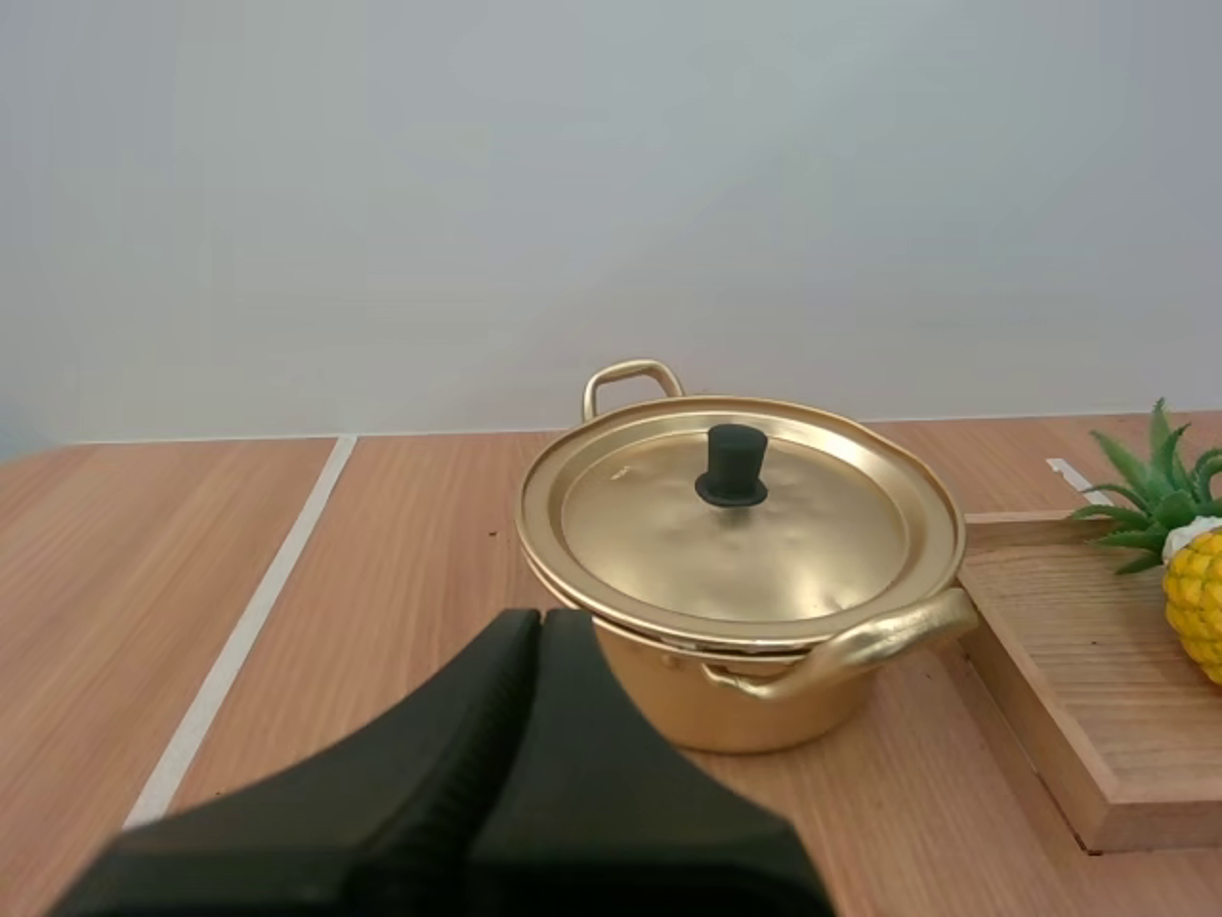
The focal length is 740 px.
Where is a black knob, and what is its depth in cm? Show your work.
Location: (732, 482)
Edge pixels: (731, 425), (731, 507)
Span in pixels = 507 - 425 = 82 px
Real span ~ 3.2 cm
Depth = focal length * real span / span in pixels = 740 * 3.2 / 82 = 28.9 cm
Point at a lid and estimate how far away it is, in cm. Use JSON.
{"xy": [707, 520], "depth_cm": 27.7}
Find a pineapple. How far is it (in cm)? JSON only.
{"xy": [1173, 524], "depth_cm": 31.7}
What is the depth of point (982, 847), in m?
0.243
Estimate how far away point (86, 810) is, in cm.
25.7
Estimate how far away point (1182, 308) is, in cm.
48.1
